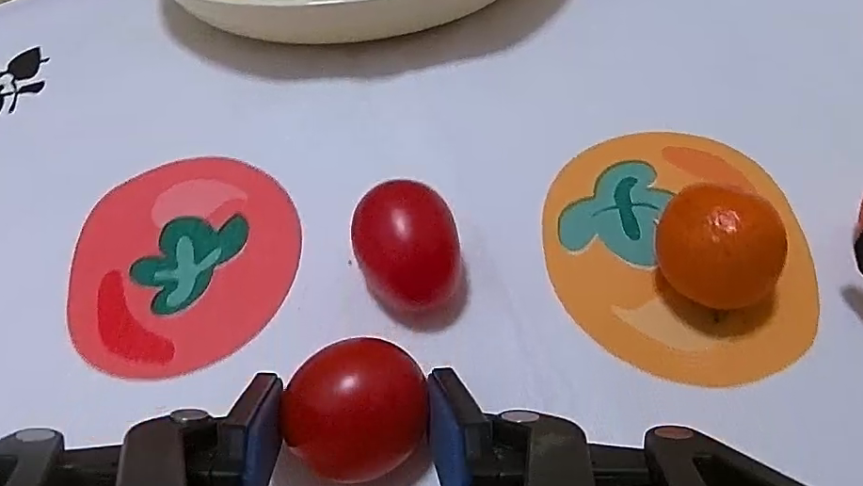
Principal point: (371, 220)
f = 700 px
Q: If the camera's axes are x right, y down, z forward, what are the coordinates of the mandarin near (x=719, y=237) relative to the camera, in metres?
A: (0.092, 0.002, 0.160)
